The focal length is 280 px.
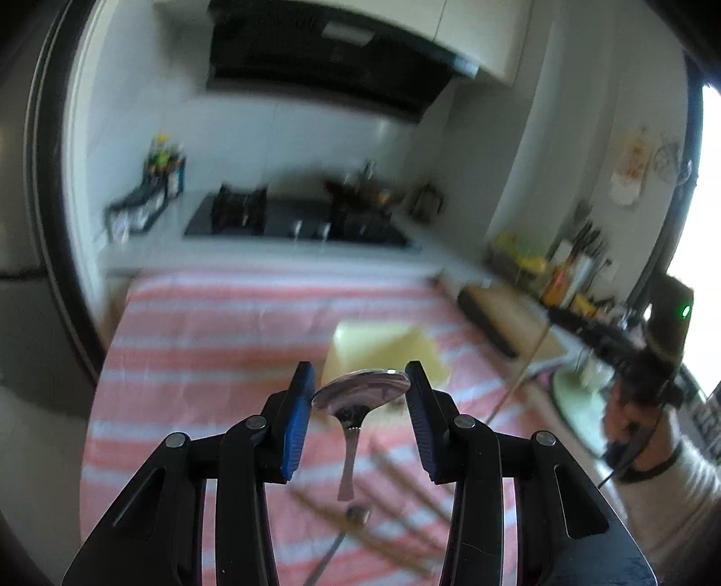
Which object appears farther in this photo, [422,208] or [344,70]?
[422,208]

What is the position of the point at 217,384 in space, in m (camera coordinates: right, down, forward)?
(-0.232, 0.142, 0.402)

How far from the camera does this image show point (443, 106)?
3.483ft

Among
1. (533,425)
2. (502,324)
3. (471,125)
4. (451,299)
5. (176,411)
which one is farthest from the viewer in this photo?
(471,125)

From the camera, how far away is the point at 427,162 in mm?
1224

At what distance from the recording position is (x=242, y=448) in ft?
0.209

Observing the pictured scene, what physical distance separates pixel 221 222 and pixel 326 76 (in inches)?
25.41

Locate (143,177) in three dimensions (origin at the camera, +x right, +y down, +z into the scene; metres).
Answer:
(-0.781, -0.440, 0.715)

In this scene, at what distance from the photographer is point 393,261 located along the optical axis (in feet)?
2.670

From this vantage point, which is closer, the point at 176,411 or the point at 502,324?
the point at 176,411

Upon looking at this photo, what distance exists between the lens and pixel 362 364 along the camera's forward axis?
45.2cm

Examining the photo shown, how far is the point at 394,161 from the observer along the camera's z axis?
1.185 meters

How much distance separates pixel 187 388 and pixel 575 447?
754 mm

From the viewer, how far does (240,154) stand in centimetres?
95.6

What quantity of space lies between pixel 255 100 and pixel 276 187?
0.402 metres

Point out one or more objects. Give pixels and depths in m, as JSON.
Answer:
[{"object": "striped cloth", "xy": [203, 361], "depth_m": 0.428}, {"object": "spoon", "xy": [361, 392], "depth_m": 0.109}]

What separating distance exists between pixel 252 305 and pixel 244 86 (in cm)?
82.7

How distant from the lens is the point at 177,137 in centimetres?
80.2
